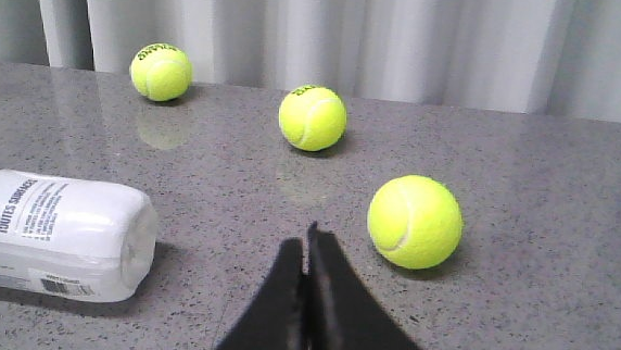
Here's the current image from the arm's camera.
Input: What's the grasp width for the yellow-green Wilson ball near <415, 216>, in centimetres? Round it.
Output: Approximately 6 centimetres.
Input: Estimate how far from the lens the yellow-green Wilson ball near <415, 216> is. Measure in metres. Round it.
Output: Approximately 0.36 metres.
